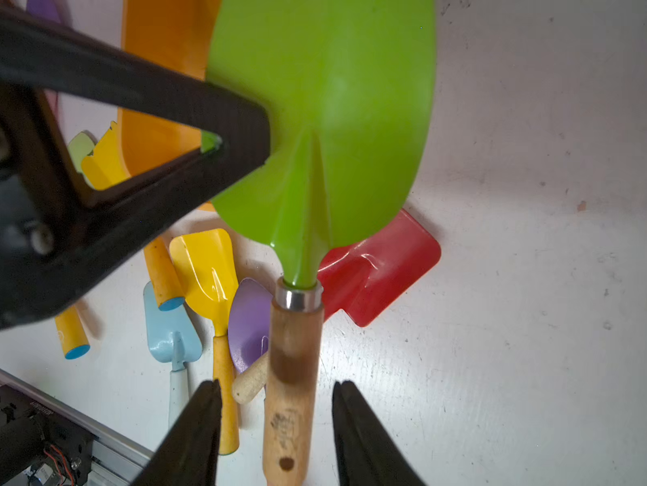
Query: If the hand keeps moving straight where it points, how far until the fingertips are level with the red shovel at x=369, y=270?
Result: approximately 5.2 in
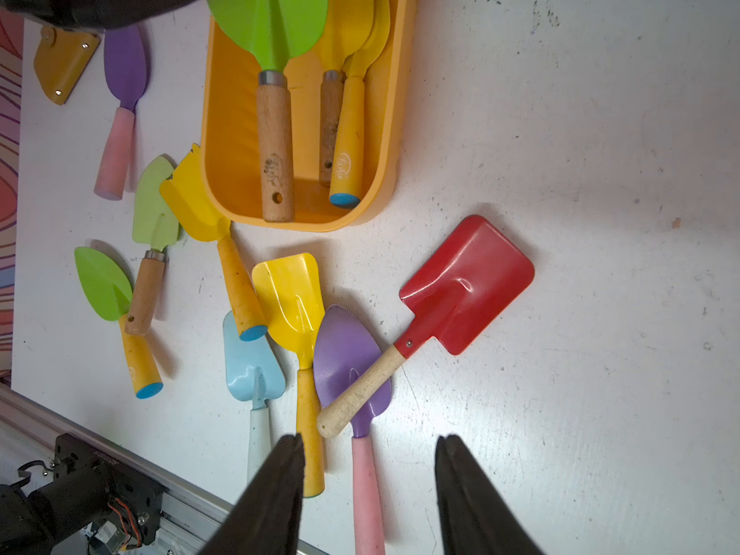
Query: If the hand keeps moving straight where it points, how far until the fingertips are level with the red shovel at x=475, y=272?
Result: approximately 6.1 in
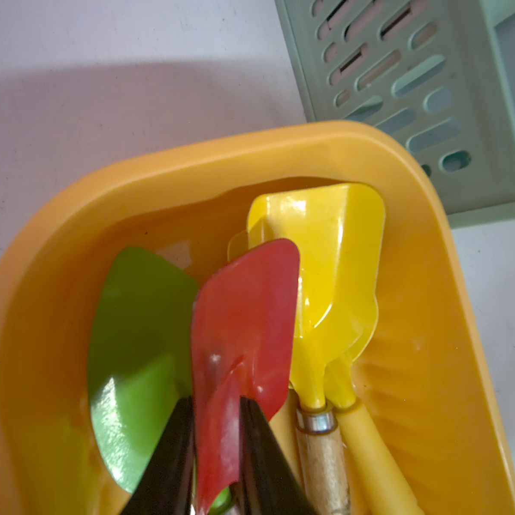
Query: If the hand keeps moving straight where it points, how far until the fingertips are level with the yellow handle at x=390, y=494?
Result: approximately 0.5 in
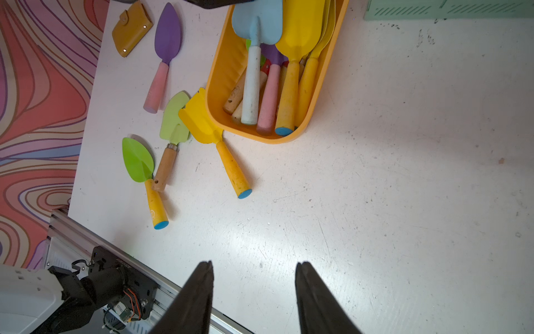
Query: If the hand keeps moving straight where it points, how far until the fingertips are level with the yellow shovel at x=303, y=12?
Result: approximately 10.9 in
